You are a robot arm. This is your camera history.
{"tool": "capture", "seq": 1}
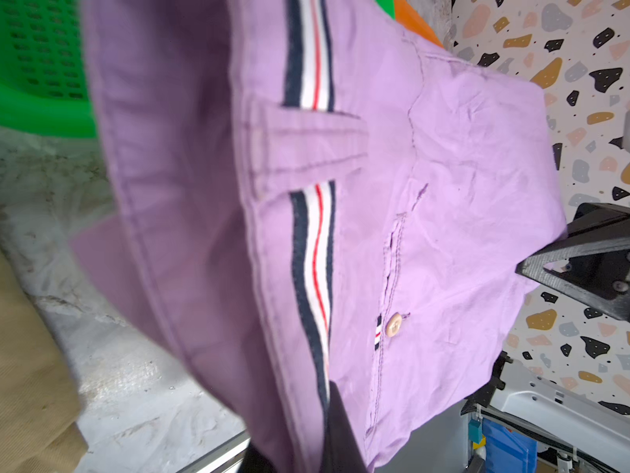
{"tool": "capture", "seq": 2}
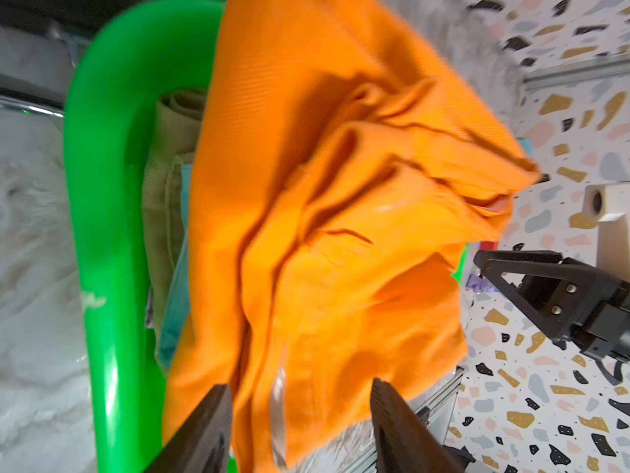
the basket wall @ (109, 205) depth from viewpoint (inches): 4.1
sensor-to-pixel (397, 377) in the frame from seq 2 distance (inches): 8.2
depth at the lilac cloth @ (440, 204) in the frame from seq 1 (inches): 7.0
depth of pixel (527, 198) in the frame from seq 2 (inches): 26.5
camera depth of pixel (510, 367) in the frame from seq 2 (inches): 28.6
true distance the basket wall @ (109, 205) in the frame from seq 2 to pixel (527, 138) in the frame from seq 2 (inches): 32.9
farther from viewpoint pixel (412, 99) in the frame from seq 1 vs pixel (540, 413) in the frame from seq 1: pixel (540, 413) in the frame from seq 1
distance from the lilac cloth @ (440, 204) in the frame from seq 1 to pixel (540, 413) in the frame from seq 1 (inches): 16.8
